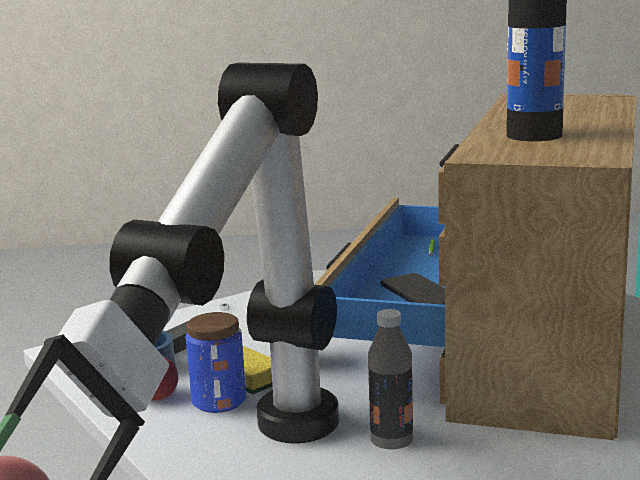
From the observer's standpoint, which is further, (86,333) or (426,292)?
(426,292)

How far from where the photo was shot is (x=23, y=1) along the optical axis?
13.620ft

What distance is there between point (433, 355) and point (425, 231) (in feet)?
1.047

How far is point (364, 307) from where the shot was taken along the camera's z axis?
1.332 metres

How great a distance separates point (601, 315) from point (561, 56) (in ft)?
1.143

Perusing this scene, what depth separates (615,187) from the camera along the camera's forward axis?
1158mm

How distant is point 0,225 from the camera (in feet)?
14.552

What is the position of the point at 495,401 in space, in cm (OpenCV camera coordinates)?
(23.3, 21.4, 129.0)

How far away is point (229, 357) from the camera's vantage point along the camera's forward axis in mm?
1352

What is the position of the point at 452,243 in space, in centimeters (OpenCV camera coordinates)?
(16.9, 0.4, 124.2)

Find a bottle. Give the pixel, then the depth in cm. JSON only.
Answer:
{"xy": [390, 384], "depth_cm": 122.9}

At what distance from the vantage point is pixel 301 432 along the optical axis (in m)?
1.274

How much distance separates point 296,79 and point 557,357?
48.6 centimetres

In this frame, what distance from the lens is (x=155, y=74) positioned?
14.038ft

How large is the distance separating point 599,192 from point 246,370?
1.888 feet

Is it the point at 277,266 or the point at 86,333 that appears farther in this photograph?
the point at 277,266

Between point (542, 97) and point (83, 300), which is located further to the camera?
point (83, 300)

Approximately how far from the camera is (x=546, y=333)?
4.066 feet
